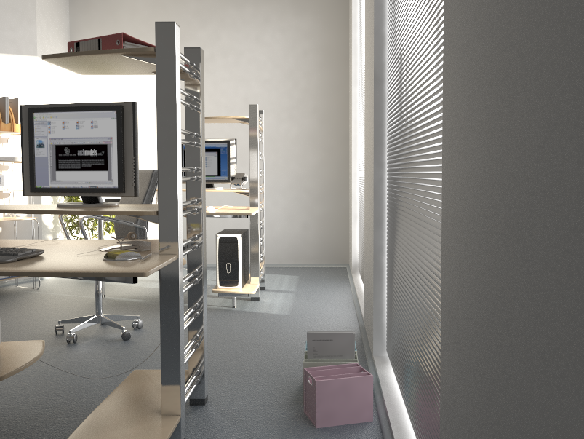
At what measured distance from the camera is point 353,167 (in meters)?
6.15

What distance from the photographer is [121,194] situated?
2611mm

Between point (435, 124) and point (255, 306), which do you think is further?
point (255, 306)

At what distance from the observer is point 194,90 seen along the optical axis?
2.79 meters

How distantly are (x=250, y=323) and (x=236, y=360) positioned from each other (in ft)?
2.81

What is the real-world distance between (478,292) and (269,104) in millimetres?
6075

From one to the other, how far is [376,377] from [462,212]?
2.13 meters

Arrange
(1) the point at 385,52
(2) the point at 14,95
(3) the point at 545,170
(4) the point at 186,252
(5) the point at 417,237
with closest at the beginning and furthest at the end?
(3) the point at 545,170
(5) the point at 417,237
(4) the point at 186,252
(1) the point at 385,52
(2) the point at 14,95

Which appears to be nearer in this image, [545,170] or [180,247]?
[545,170]

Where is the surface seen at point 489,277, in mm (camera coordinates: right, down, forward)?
(302, 88, 974)

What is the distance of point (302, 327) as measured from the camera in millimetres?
4284

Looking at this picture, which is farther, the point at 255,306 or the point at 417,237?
the point at 255,306

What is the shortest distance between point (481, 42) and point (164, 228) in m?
1.58

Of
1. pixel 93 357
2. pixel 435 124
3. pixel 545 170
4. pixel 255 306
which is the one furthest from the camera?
pixel 255 306

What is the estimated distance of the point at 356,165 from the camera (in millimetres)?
6147

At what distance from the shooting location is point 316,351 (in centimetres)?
290

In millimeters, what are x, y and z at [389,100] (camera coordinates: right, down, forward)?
(508, -622, 3335)

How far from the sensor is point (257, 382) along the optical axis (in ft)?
10.5

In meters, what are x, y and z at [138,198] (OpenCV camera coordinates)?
(-0.97, -0.13, 4.15)

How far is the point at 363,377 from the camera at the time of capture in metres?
2.64

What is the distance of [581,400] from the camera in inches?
24.5

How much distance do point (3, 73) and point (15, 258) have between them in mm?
4346

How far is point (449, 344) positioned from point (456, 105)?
48 cm
